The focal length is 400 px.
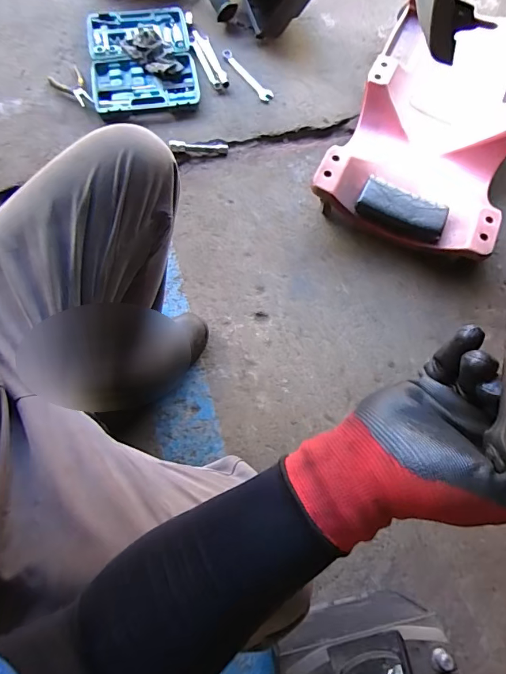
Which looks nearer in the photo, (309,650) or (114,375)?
(309,650)

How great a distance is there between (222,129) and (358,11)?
667 mm

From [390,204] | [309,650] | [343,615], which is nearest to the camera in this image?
[309,650]

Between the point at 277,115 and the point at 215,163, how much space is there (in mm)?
237

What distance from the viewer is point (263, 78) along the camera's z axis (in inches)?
46.22

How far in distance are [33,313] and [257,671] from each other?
655mm

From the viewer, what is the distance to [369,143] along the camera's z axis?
40.43 inches

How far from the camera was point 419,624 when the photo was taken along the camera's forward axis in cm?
54.1

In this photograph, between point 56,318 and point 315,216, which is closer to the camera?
point 56,318

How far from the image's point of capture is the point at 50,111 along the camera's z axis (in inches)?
42.25

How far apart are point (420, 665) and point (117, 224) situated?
26.58 inches

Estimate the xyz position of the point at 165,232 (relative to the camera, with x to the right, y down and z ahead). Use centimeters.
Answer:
(-11.8, -14.1, 54.7)

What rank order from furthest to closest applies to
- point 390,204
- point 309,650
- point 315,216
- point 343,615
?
point 315,216 > point 390,204 > point 343,615 > point 309,650

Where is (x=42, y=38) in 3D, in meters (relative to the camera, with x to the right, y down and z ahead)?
(-0.600, -0.854, 1.166)

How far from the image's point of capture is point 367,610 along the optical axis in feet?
2.014

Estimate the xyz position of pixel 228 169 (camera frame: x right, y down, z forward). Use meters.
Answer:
(-0.063, -0.436, 1.051)

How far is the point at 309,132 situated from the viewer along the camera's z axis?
1.109 metres

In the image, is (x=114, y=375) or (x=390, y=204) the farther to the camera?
(x=390, y=204)

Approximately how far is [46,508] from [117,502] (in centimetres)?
7.1

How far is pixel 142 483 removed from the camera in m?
0.388

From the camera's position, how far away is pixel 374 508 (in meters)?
0.230

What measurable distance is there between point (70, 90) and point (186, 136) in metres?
0.336

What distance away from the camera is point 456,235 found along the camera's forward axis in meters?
0.886
